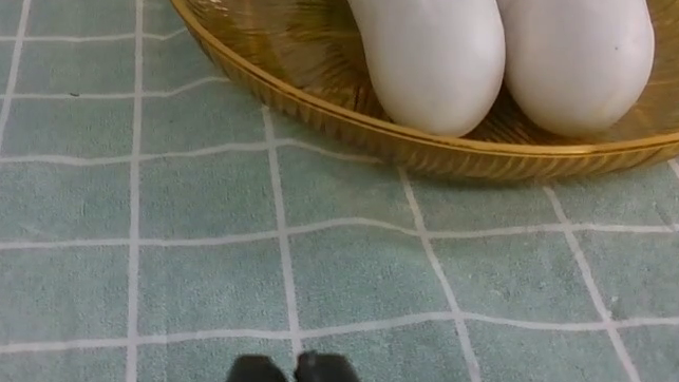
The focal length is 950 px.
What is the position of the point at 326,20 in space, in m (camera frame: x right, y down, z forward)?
(-0.005, -0.072, 0.400)

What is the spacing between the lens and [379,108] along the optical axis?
0.353 m

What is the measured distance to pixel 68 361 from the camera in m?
0.260

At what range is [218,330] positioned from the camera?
27.3 centimetres

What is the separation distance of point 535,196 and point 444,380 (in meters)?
0.088

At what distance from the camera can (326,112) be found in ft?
0.981

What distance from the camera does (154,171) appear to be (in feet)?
1.051

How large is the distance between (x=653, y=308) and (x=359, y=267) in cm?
8.9

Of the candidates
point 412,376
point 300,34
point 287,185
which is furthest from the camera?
point 300,34

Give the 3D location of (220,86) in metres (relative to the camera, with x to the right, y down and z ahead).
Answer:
(-0.045, -0.040, 0.358)

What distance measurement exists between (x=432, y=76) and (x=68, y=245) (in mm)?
128

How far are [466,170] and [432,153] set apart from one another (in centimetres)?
1.5

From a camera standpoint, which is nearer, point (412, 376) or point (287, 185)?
point (412, 376)

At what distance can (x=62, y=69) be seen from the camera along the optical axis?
1.185 ft

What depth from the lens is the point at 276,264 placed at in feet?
0.963

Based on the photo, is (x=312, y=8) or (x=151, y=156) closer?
(x=151, y=156)

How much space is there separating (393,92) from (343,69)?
0.194 feet

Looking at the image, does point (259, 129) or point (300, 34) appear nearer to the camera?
point (259, 129)

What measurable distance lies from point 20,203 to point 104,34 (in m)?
0.104

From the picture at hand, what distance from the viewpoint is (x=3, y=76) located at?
354 mm

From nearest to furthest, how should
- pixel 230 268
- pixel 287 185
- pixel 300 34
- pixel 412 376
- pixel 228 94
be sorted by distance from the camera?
1. pixel 412 376
2. pixel 230 268
3. pixel 287 185
4. pixel 228 94
5. pixel 300 34

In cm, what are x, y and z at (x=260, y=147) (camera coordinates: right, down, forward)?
(-2.8, -1.5, 33.2)

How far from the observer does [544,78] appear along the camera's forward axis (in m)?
0.327
